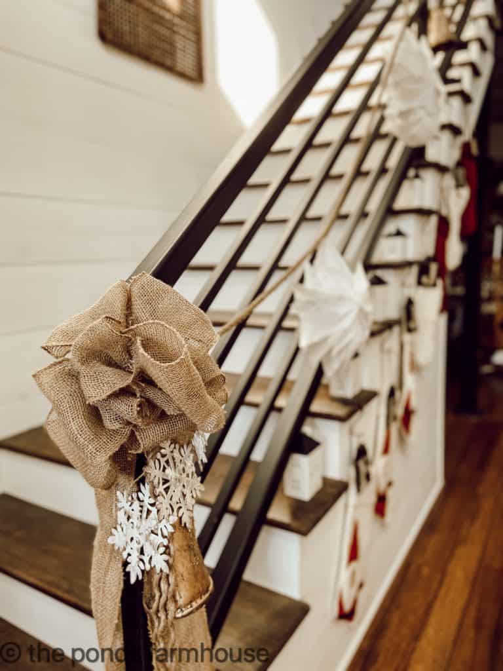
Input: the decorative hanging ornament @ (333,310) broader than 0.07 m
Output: yes
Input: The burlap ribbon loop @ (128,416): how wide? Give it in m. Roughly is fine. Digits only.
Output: 0.22
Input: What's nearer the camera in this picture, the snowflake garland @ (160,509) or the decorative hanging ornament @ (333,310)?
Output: snowflake garland
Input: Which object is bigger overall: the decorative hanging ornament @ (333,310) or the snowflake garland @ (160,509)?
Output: decorative hanging ornament
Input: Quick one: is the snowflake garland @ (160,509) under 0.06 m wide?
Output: no
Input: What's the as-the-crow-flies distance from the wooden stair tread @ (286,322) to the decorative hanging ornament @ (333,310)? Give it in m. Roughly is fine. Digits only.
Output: 0.45
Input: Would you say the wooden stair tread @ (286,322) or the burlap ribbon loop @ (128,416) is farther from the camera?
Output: wooden stair tread
